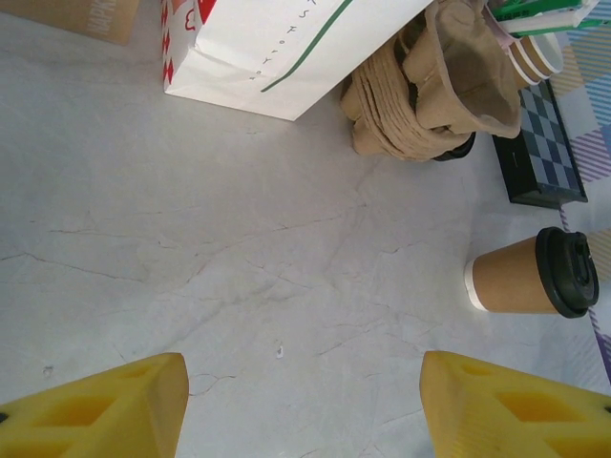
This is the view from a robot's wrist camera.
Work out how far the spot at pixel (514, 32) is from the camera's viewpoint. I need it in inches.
15.0 in
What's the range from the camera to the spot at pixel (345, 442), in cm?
27.4 cm
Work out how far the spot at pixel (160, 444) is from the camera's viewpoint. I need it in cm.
7.7 cm
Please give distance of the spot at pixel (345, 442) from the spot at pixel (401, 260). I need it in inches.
6.7 in
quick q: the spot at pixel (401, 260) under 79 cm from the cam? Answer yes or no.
Yes
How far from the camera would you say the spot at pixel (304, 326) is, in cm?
28.0 cm
